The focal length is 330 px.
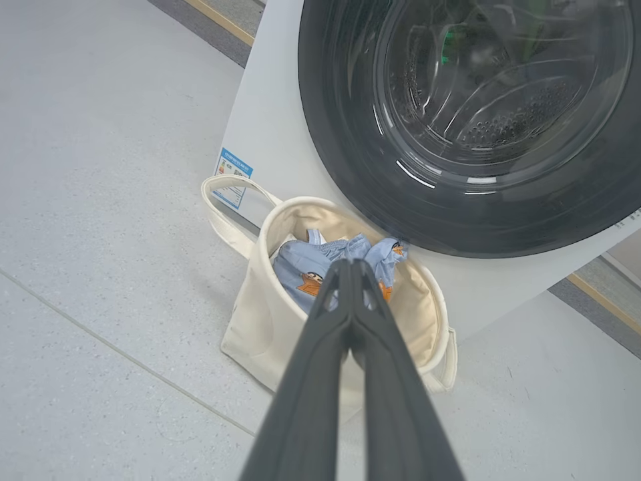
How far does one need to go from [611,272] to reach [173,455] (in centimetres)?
157.1

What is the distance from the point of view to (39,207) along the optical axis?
566 millimetres

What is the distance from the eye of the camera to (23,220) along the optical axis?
1.775 ft

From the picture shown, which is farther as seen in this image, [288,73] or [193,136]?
[193,136]

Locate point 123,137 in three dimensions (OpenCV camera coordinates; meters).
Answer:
(-0.425, -0.224, 0.749)

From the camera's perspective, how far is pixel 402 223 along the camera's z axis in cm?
49.5

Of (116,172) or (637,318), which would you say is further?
(637,318)

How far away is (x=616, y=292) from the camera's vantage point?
1.106 m

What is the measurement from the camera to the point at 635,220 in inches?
15.23

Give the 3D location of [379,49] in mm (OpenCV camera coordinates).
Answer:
(79, -257, 427)

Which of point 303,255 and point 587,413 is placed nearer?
point 303,255

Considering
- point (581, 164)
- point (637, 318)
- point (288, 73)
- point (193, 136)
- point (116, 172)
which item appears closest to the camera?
point (581, 164)

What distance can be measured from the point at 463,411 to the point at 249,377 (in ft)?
1.439

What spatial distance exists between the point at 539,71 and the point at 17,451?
2.422 ft

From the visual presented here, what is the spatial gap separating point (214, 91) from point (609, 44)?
3.219 feet

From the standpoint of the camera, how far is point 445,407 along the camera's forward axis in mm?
629

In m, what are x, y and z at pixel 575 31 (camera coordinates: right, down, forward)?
(0.285, -0.237, 0.322)

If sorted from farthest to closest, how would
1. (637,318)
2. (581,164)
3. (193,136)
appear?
(637,318) → (193,136) → (581,164)

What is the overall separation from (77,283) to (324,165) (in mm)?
401

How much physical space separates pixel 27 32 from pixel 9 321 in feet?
2.629

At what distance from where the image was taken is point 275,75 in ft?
1.631

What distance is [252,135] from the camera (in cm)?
57.4

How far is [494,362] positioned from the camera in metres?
0.772
